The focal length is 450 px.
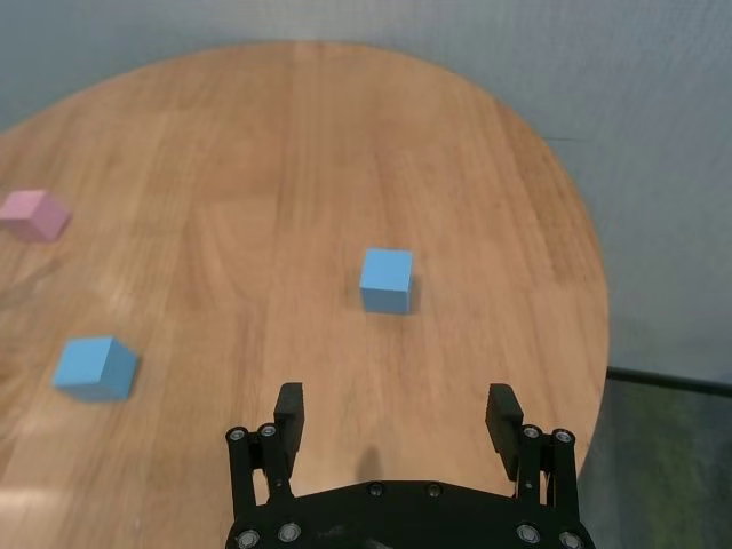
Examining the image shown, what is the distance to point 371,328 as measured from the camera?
0.968 ft

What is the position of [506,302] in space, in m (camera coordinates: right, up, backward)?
(0.092, -0.017, -0.295)

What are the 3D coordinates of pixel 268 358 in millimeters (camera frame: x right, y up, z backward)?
(-63, -52, -291)

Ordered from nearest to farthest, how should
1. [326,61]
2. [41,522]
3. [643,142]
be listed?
[41,522], [326,61], [643,142]

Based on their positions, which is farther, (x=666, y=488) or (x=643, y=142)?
(x=666, y=488)

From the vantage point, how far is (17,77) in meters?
0.65

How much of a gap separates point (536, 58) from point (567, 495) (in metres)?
0.47

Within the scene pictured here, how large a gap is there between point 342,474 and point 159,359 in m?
0.14

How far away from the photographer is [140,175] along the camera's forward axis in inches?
15.93

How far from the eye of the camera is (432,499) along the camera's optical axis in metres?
0.10

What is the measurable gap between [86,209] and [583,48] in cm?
49.5

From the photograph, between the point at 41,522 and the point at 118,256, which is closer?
the point at 41,522

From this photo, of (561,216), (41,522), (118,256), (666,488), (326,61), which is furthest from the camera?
(666,488)

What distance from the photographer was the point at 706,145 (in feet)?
1.66

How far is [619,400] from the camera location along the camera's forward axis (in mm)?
1023

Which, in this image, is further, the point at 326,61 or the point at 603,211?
the point at 603,211

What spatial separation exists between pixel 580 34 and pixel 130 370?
493mm

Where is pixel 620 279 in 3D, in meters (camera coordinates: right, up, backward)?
(0.416, -0.004, -0.732)

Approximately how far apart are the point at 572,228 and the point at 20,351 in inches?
15.74

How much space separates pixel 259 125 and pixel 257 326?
21.8 cm

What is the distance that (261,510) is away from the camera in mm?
104

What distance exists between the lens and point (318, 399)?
0.894ft

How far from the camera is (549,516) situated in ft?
0.33
